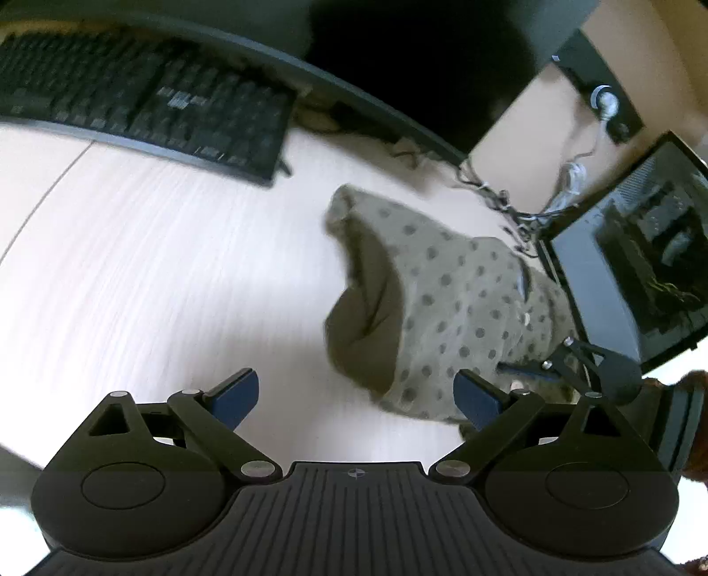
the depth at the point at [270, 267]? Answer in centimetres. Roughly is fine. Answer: about 26 centimetres
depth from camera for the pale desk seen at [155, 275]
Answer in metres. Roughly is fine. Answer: about 0.20 metres
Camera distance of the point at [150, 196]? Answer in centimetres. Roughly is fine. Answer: about 23 centimetres
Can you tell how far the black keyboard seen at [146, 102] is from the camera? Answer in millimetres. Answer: about 226 millimetres
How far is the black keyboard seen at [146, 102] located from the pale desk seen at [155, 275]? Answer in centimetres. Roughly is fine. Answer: about 17 centimetres
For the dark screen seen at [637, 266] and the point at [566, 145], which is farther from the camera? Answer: the point at [566, 145]
